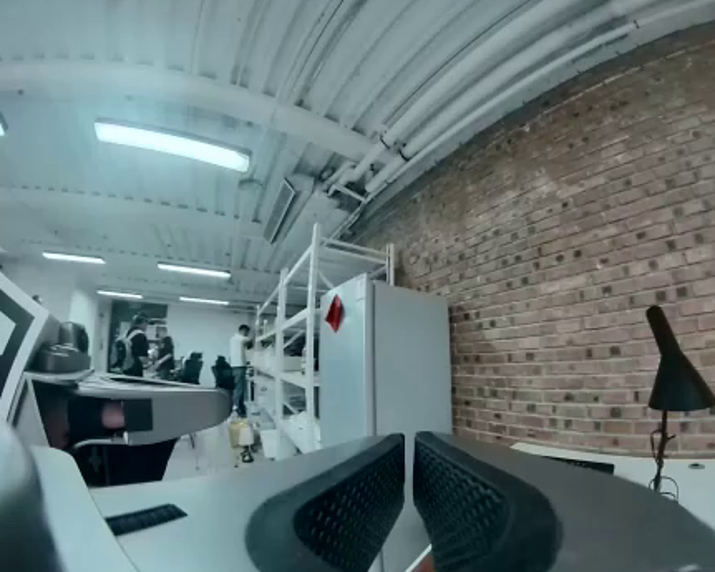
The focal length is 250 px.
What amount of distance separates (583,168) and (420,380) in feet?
4.06

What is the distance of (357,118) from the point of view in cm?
169.8

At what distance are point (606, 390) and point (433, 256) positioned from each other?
1198mm

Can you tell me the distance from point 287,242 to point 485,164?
2437 mm

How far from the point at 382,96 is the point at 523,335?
1738mm

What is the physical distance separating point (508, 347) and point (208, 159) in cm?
223.9

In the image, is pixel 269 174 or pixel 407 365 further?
pixel 269 174

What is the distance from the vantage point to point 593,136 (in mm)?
729

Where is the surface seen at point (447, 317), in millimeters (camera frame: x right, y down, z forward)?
(475, 168, 1273)

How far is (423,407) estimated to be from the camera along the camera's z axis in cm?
106.6

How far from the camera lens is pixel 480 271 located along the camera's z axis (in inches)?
47.75

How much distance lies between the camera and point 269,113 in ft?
5.04

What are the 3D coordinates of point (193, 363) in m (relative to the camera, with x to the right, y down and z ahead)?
(-3.403, 1.490, 4.770)

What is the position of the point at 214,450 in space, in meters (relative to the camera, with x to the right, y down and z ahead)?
(-1.685, 1.757, 2.412)

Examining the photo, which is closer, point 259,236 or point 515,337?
point 515,337

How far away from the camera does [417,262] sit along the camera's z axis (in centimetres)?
168.1

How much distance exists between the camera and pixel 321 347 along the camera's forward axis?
53.81 inches

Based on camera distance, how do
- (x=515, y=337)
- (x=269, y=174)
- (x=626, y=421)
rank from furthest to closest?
(x=269, y=174) → (x=515, y=337) → (x=626, y=421)

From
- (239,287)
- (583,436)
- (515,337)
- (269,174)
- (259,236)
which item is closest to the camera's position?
(583,436)

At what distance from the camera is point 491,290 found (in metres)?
1.13

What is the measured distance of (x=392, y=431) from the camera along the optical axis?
3.144ft

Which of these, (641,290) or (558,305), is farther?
(558,305)

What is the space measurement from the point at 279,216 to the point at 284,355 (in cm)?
135.8
